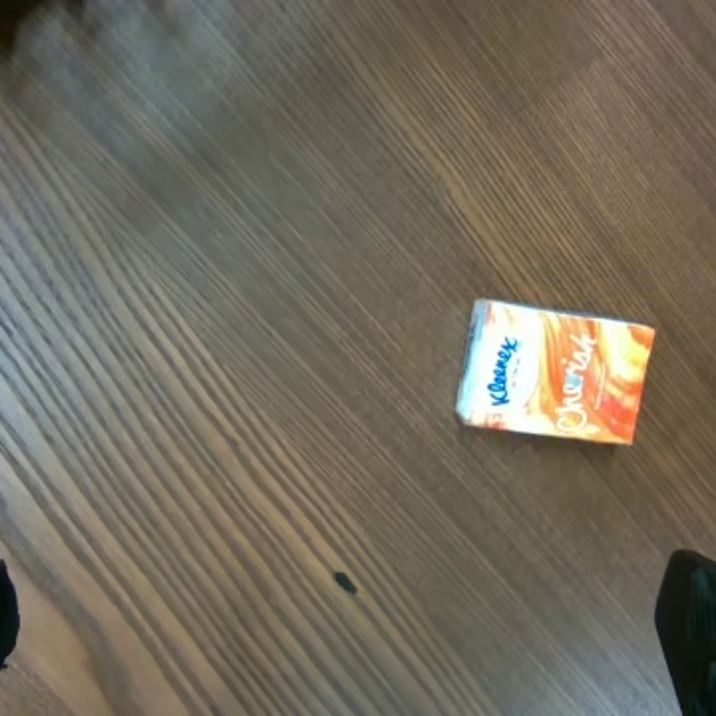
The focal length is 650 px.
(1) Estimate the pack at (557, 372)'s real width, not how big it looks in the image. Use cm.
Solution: 5.0 cm
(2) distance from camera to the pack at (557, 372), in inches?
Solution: 10.5 in
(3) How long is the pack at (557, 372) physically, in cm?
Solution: 7.5 cm
